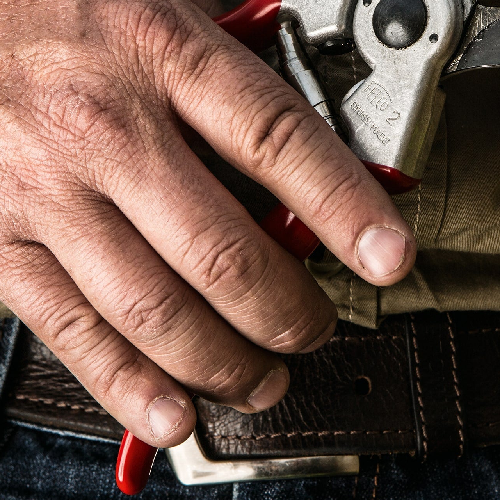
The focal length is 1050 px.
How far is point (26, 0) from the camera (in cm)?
25.7
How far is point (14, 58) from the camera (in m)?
0.251
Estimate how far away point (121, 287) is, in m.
0.246
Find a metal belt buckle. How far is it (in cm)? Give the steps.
Location: (253, 468)
Endpoints: (169, 461), (356, 468)
Size in pixels = sqrt((356 - 169)^2 + (468 - 461)^2) = 187 px
Actual size: about 5.4 cm
Distance = focal length * actual size / size in pixels = 1050 * 5.4 / 187 = 30.3 cm
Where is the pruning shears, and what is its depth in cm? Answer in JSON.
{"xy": [424, 24], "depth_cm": 27.0}
